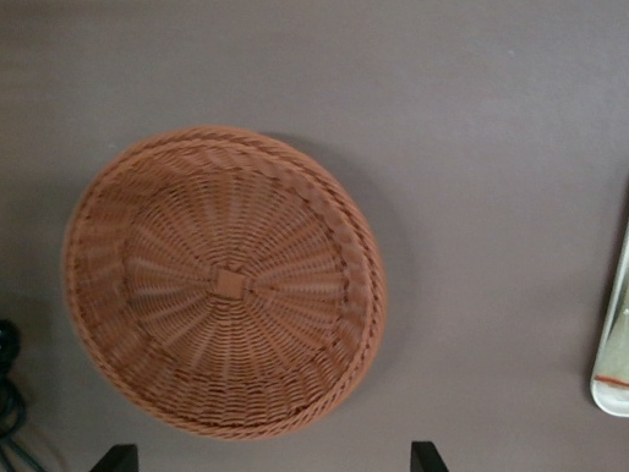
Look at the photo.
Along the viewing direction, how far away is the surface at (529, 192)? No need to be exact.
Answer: Estimated at 43 centimetres.
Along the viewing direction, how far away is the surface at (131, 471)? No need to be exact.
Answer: Estimated at 14 centimetres.
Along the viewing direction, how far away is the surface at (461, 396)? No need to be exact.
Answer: Estimated at 48 centimetres.
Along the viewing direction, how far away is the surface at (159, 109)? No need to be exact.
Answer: Estimated at 45 centimetres.
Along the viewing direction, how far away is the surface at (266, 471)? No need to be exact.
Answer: Estimated at 52 centimetres.
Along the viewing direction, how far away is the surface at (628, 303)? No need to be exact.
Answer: Estimated at 42 centimetres.
